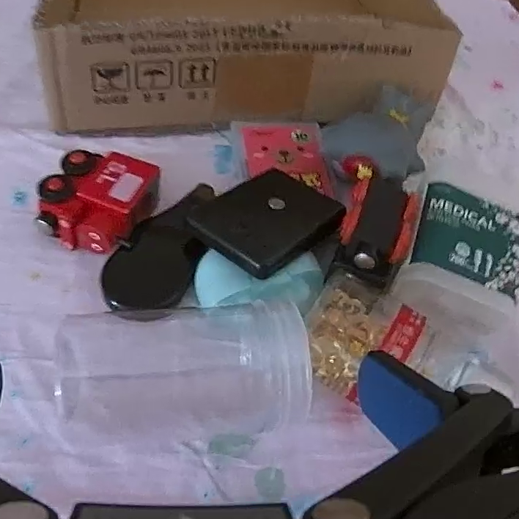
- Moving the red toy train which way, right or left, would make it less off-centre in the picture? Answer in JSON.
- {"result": "right"}
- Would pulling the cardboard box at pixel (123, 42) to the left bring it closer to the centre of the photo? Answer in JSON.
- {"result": "no"}
